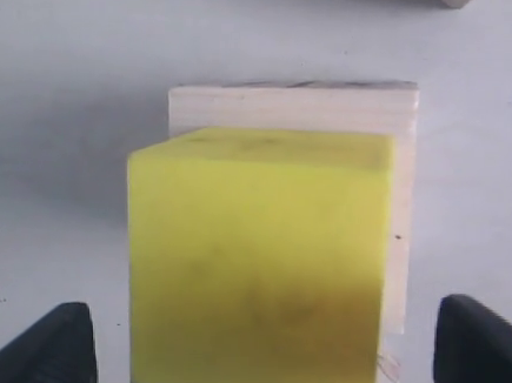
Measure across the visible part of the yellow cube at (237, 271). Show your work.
Physical size ~ 5.7 cm
Edge pixels: (131, 264), (384, 281)
Size in the image = sqrt((384 - 131)**2 + (281 - 264)**2) = 254 px
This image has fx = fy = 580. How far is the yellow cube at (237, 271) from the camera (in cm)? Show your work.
Depth = focal length * physical size / size in the image = 580 * 5.7 / 254 = 13.0 cm
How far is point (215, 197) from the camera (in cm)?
12.7
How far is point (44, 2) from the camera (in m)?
0.287
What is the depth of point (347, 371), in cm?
12.7
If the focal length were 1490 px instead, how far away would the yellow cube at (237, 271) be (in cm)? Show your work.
Depth = focal length * physical size / size in the image = 1490 * 5.7 / 254 = 33.4 cm
